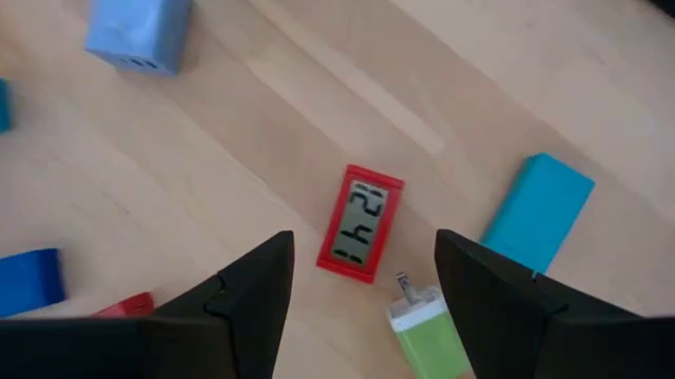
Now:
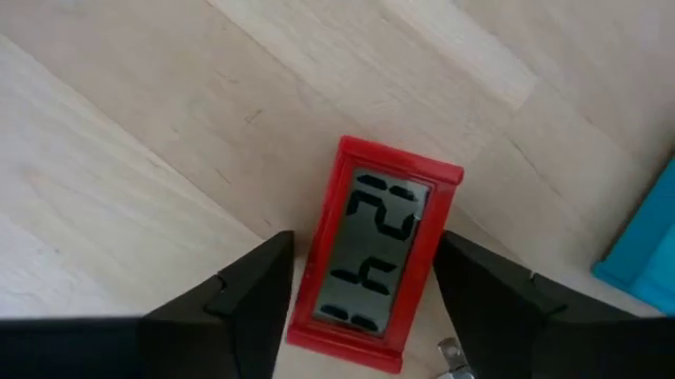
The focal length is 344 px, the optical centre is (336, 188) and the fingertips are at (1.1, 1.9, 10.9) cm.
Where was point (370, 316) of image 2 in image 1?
[359, 256]
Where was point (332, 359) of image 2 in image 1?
[339, 275]
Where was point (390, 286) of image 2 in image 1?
[369, 240]
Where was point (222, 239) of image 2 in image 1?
[280, 216]
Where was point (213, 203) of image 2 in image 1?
[277, 197]
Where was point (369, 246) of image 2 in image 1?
[359, 219]
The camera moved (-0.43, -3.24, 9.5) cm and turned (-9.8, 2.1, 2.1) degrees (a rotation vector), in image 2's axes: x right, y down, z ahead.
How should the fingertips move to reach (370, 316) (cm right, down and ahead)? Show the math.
In image 1: (359, 256)
Lens distortion: small
Without the rotation = (359, 256) rotated by (9.8, -2.1, -2.1) degrees = (347, 196)
Disparity in y = 196 - 316 = -120 px
Pixels from centre = 196 - 188 = 8 px
Depth = (focal length * move down - pixels from centre * move ahead) / disparity = (344 * (-3.24) - 8 * 9.5) / (-120) = (-1114.56 - 76) / (-120) = -1190.56 / (-120) = 9.9 cm
Right of the camera = (x - centre x) * depth / focal length = (370 - 336) * 9.9 / 344 = 1.0 cm
Down from the camera = (y - centre y) * depth / focal length = (316 - 188) * 9.9 / 344 = 3.7 cm
From the fingertips = (right, down, depth) - fingertips = (1.0, 3.7, 9.9) - (1.1, 1.9, 10.9) = (-0.1, 1.8, -1.0) cm
Between the fingers? maybe
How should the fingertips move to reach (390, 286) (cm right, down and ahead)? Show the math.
In image 1: (369, 240)
Lens distortion: small
Without the rotation = (369, 240) rotated by (9.8, -2.1, -2.1) degrees = (357, 180)
Disparity in y = 180 - 286 = -106 px
Pixels from centre = 180 - 188 = -8 px
Depth = (focal length * move down - pixels from centre * move ahead) / disparity = (344 * (-3.24) - (-8) * 9.5) / (-106) = (-1114.56 - (-76)) / (-106) = -1038.56 / (-106) = 9.8 cm
Right of the camera = (x - centre x) * depth / focal length = (390 - 336) * 9.8 / 344 = 1.5 cm
Down from the camera = (y - centre y) * depth / focal length = (286 - 188) * 9.8 / 344 = 2.8 cm
From the fingertips = (right, down, depth) - fingertips = (1.5, 2.8, 9.8) - (1.1, 1.9, 10.9) = (0.4, 0.9, -1.1) cm
Between the fingers? yes
